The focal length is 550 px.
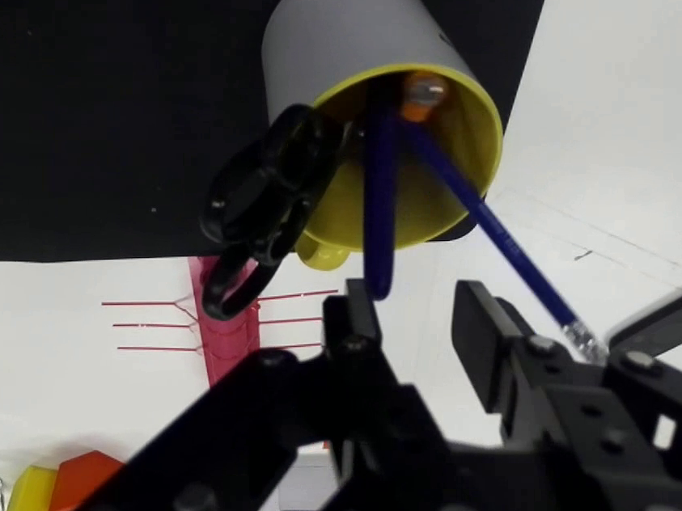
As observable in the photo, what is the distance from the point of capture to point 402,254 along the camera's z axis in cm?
37.5

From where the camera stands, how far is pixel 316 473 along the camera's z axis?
0.591 m

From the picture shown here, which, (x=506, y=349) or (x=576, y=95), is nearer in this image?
(x=506, y=349)

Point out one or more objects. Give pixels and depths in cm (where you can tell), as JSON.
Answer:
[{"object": "blue pencil", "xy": [500, 238]}, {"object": "white mug", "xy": [347, 31], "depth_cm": 19.4}, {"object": "blue pen", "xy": [381, 201], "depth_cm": 19.6}]

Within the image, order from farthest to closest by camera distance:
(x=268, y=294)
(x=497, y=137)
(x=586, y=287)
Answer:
(x=586, y=287) → (x=268, y=294) → (x=497, y=137)

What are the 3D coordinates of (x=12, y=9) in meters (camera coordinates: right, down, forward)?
(-0.144, -0.108, 0.233)

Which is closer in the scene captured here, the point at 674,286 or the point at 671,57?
the point at 671,57

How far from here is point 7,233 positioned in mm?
321

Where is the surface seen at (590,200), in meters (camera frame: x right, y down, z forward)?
(0.156, -0.035, 0.359)

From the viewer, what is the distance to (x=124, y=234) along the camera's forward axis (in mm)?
331

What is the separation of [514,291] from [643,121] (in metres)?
0.145

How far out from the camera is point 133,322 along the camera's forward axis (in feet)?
1.300

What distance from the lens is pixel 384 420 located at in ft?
0.309

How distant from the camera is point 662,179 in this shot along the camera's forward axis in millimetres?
352

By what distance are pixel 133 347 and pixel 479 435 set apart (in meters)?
0.360

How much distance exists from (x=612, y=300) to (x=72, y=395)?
1.447ft

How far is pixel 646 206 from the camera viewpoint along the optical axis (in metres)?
0.368

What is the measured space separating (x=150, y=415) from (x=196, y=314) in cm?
15.8
